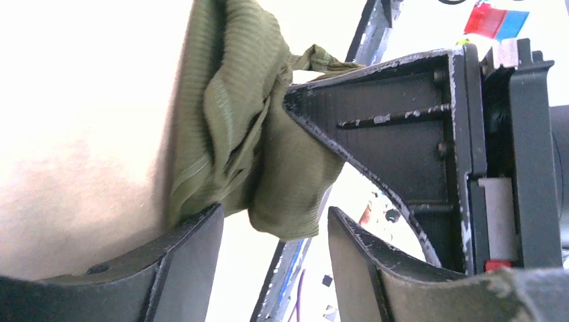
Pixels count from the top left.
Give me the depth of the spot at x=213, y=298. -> Approx. 19.3 cm.
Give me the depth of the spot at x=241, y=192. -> Approx. 15.7 cm.
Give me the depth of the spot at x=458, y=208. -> Approx. 10.5 cm.
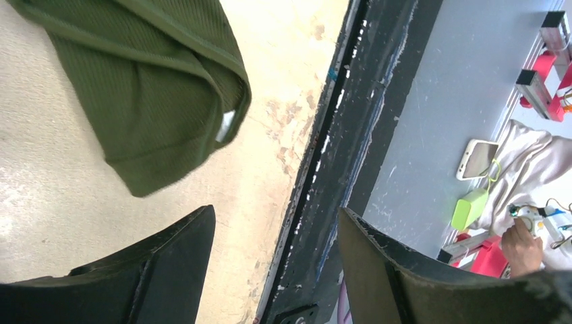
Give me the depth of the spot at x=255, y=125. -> Approx. 23.1 cm.
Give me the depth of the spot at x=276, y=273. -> Approx. 31.9 cm.
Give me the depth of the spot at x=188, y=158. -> Approx. 17.9 cm.
